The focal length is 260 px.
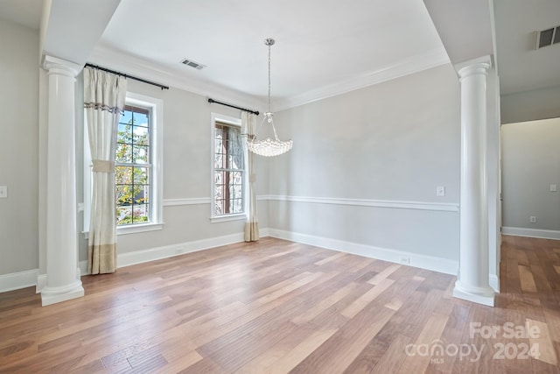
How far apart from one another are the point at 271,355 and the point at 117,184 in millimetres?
3246

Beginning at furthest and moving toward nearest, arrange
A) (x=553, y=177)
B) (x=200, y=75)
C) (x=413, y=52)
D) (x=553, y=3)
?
(x=553, y=177) → (x=200, y=75) → (x=413, y=52) → (x=553, y=3)

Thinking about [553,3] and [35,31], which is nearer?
[553,3]

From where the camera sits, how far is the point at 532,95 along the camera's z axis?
14.7 ft

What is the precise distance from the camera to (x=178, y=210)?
166 inches

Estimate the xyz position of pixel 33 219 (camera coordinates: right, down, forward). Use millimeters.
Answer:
(-2835, 373, 2936)

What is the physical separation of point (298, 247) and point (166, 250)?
2.26 m

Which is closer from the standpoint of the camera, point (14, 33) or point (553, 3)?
point (553, 3)

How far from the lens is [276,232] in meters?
5.54

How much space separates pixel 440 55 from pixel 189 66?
11.5ft

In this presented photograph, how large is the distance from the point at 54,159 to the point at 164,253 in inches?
79.4

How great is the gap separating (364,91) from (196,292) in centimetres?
381

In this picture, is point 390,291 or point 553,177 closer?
point 390,291

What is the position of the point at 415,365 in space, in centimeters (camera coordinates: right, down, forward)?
(89, 117, 168)

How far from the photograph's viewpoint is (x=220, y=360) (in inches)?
68.1

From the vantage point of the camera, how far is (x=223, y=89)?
4.68 m

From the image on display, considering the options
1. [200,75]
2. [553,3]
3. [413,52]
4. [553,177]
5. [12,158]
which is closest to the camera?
[553,3]

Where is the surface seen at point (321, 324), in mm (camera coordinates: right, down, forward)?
(354, 1171, 2174)

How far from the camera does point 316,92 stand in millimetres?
4754

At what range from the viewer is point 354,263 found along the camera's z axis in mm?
3816

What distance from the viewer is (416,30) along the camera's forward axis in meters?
2.89

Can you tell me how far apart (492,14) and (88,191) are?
4.52 m

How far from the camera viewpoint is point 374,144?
4.07m
